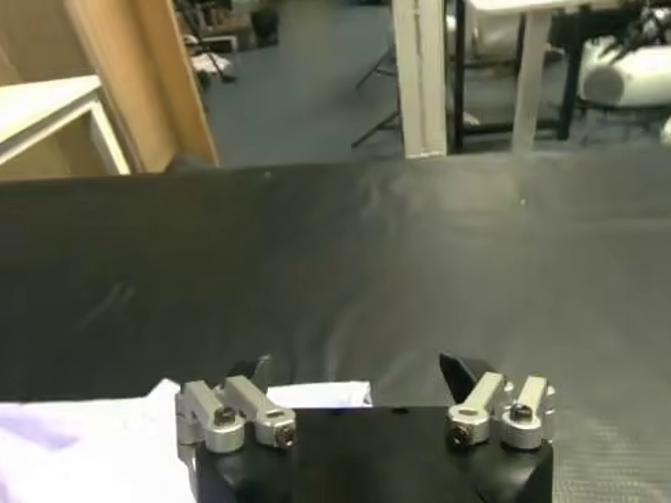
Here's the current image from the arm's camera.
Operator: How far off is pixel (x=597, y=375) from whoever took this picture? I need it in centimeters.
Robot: 27.0 cm
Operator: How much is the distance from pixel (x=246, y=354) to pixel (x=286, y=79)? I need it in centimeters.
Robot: 370.5 cm
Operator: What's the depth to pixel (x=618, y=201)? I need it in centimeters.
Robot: 40.1 cm
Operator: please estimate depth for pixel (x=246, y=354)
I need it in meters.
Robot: 0.325 m
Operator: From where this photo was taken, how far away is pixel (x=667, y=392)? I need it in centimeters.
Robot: 25.4 cm
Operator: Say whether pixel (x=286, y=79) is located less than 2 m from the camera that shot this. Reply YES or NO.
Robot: NO
